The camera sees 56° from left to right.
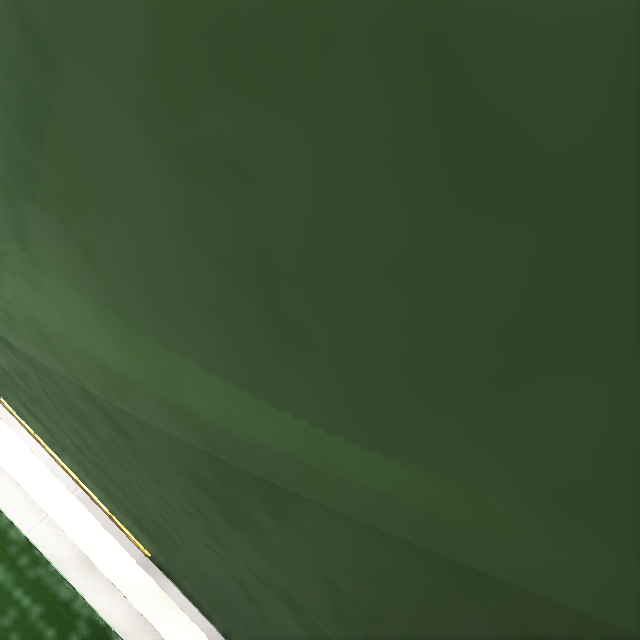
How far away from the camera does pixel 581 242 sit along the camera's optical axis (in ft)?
0.23

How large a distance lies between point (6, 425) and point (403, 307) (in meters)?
0.89

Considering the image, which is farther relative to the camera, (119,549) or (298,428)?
(119,549)

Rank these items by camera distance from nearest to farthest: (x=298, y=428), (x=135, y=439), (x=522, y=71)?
(x=522, y=71) < (x=298, y=428) < (x=135, y=439)

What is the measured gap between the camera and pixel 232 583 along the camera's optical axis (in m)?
0.47

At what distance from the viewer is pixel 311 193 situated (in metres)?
0.10

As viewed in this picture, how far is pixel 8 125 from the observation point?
0.17 m

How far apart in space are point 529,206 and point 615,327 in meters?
0.02

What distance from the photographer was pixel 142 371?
0.804ft

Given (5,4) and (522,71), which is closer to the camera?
(522,71)

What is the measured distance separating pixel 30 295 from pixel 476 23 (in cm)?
28.4

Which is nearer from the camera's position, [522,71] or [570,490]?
[522,71]

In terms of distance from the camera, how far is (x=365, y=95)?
7.9cm

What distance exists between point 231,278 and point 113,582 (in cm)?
82.4

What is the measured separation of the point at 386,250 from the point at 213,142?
39 mm

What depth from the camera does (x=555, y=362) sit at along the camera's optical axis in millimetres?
86

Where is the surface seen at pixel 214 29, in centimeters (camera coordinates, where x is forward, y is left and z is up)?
(9.0, 1.6, 4.3)

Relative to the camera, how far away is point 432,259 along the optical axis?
0.09 meters

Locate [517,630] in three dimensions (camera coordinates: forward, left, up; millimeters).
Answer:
(156, -51, -80)

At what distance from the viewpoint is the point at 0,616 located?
0.27 m

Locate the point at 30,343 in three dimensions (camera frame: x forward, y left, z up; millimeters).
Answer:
(391, 187, -15)

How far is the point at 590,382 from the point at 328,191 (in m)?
0.05

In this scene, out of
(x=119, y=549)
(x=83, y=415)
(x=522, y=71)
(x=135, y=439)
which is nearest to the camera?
(x=522, y=71)
